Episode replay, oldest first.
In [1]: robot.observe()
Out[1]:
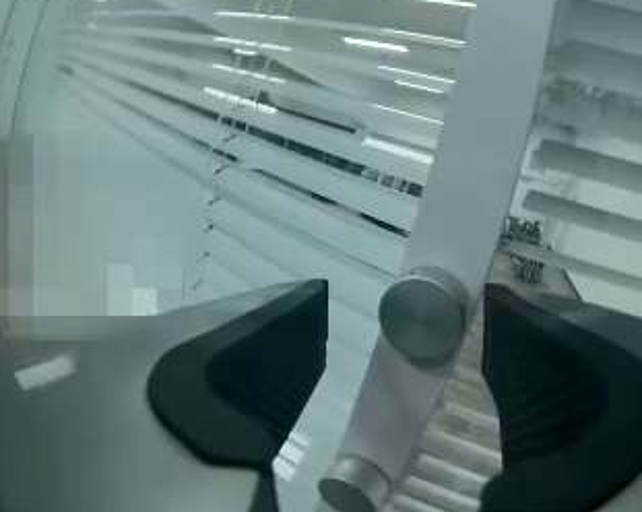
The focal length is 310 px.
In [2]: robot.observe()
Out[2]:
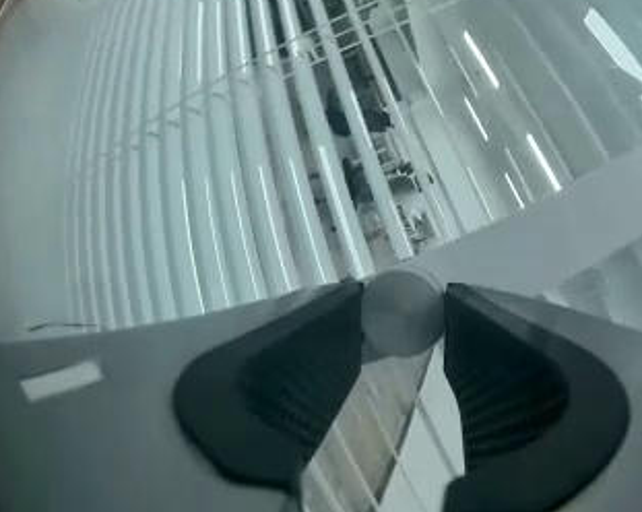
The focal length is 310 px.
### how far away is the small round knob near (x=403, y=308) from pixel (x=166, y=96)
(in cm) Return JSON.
{"result_cm": 25}

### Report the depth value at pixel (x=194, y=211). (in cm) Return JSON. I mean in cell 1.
{"result_cm": 24}

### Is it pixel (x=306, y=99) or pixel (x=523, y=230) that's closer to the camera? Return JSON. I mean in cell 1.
{"result": "pixel (x=523, y=230)"}

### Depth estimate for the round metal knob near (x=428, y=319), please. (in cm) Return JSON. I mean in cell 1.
{"result_cm": 12}

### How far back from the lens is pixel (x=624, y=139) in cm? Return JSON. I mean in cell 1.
{"result_cm": 8}

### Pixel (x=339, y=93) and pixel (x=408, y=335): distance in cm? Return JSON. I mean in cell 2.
{"result_cm": 14}

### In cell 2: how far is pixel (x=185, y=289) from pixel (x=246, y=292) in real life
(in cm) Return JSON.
{"result_cm": 5}

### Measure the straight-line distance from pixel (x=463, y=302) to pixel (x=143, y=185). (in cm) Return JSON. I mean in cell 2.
{"result_cm": 24}

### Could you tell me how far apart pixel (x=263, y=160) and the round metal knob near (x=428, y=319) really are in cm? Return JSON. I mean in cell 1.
{"result_cm": 13}

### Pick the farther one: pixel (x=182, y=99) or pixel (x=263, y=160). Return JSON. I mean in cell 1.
{"result": "pixel (x=182, y=99)"}

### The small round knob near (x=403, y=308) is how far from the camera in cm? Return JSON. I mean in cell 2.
{"result_cm": 12}

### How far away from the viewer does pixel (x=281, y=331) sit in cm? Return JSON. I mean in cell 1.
{"result_cm": 9}

